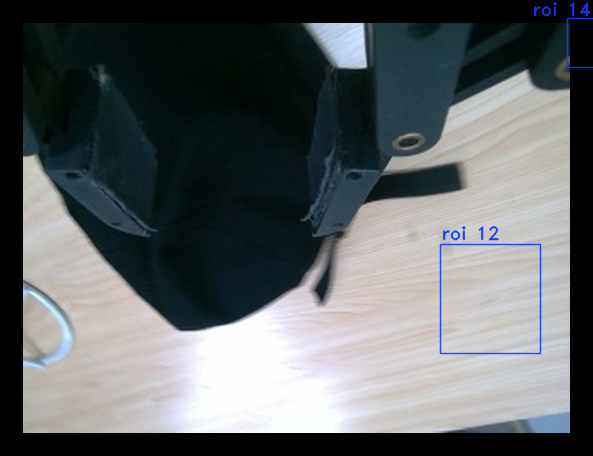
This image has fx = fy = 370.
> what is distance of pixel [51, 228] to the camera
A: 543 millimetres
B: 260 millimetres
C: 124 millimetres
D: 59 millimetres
B
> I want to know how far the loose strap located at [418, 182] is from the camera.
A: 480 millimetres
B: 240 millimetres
B
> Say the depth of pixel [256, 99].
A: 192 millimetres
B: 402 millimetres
A
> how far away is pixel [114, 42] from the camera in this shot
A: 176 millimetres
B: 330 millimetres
A
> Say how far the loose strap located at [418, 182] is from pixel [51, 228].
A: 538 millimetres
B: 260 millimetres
B
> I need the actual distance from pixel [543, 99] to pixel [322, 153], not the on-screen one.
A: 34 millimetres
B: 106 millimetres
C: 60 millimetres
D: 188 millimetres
D
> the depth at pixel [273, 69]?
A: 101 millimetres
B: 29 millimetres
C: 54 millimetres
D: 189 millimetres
D
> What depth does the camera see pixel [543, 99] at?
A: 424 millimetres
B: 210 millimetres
B
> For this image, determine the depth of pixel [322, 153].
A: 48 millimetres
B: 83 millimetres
B
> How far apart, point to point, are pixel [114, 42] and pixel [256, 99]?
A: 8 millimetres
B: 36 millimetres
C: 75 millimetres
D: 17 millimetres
C
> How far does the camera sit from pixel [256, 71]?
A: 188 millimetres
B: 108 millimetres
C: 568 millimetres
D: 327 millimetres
A
